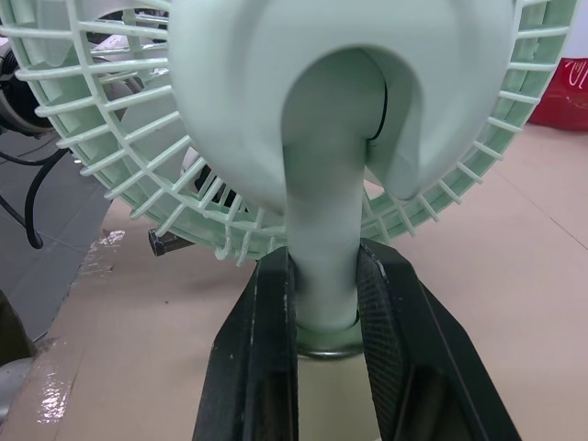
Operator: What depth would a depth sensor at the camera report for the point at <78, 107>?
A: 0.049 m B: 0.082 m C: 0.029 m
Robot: B
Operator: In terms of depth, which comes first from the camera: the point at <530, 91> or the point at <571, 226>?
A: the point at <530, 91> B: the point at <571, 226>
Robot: A
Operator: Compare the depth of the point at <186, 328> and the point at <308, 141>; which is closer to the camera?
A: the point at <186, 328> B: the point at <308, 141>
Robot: B
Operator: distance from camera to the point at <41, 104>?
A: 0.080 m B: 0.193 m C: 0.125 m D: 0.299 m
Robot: A
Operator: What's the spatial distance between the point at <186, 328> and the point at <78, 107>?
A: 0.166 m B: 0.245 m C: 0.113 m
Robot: A
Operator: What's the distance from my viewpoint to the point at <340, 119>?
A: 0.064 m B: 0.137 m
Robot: A
